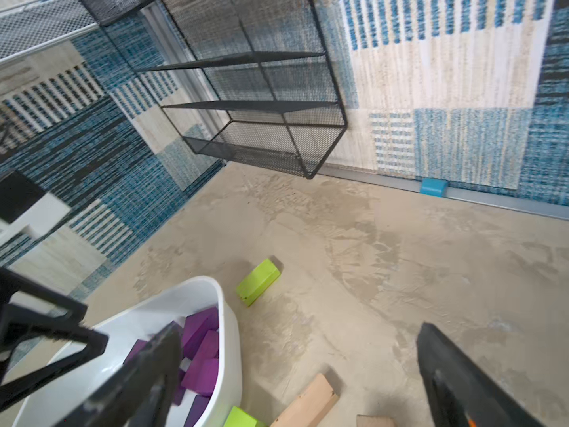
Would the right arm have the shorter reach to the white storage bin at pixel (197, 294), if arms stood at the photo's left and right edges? No
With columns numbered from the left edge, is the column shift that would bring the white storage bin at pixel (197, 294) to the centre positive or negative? Positive
